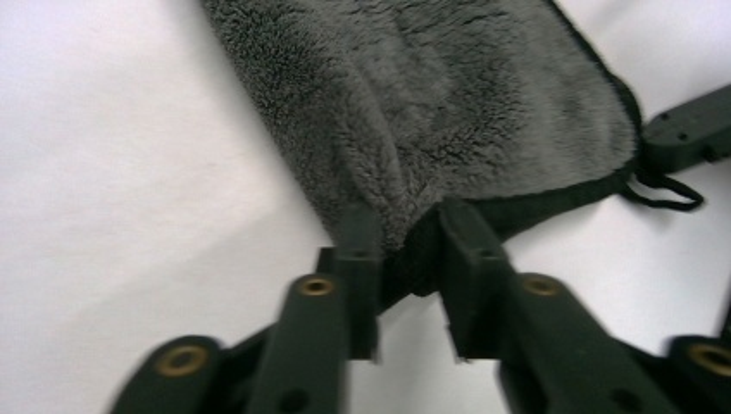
For the spot at (643, 28) versus the spot at (428, 342), closer to the camera is the spot at (428, 342).
The z-distance from the camera to the spot at (473, 307) is 7.3 cm.
Looking through the camera, the spot at (338, 59) is about 10.6 cm away.
Between the spot at (688, 206) and the spot at (471, 147), the more distant from the lens is the spot at (688, 206).
Straight-line distance, the spot at (428, 342) to the spot at (643, 28): 22.8 cm.
The spot at (59, 97) lies at roughly 11.5 cm from the camera.
The distance of the spot at (473, 307) from the spot at (59, 97) is about 13.5 cm.
